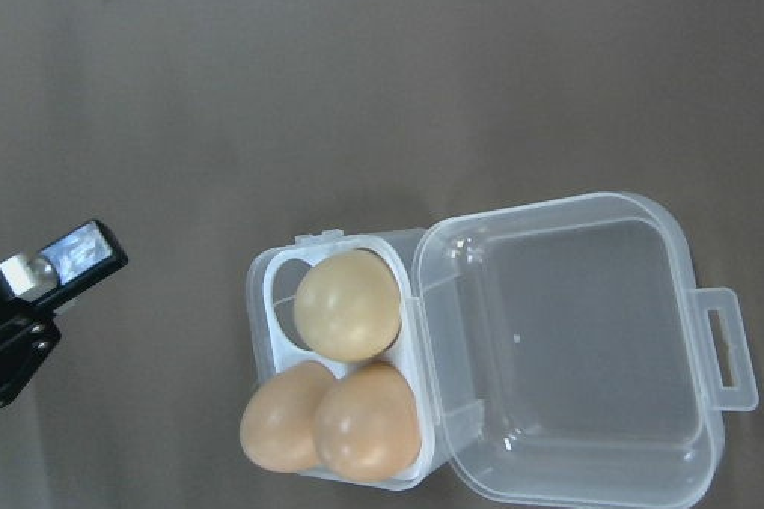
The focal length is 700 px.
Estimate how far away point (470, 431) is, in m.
0.27
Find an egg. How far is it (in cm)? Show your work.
Pixel: (278, 444)
Edge pixels: (274, 469), (293, 366)
Size in the image = √((293 − 274)² + (469 − 366)²) = 105 px
True size ≈ 4.2 cm
Distance from the camera = focal length × true size ÷ size in the image = 700 × 4.2 ÷ 105 = 28.0 cm
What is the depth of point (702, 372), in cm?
21.1
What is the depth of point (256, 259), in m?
0.32
